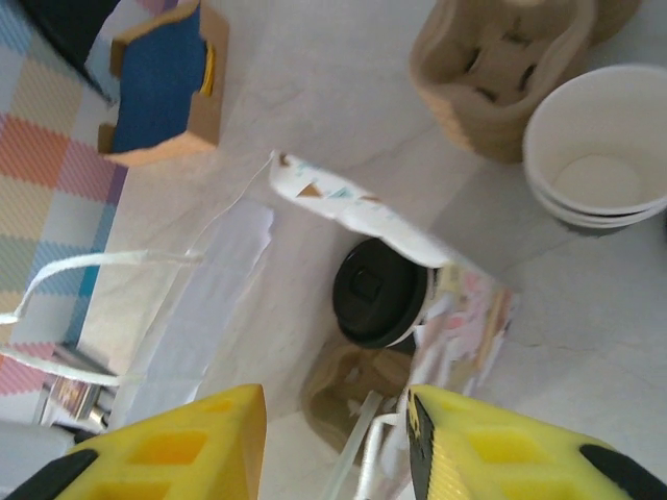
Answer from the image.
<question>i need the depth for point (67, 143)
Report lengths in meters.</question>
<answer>0.661 m</answer>
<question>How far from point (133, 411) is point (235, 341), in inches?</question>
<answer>2.8 in</answer>
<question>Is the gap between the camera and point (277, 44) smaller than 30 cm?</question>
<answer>nope</answer>
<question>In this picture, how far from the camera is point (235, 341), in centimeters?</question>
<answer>26.9 cm</answer>
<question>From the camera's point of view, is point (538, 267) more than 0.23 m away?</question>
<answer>yep</answer>
